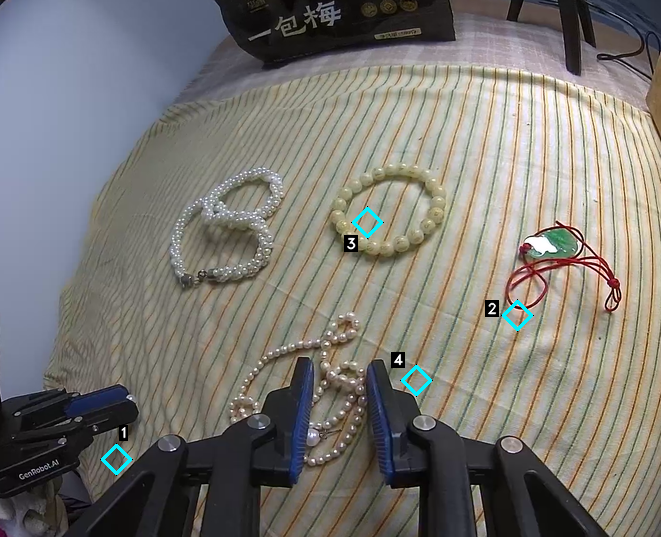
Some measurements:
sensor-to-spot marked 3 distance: 155 mm
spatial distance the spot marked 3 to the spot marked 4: 84 mm
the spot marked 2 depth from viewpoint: 106 mm
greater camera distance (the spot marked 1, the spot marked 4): the spot marked 1
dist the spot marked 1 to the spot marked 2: 306 mm
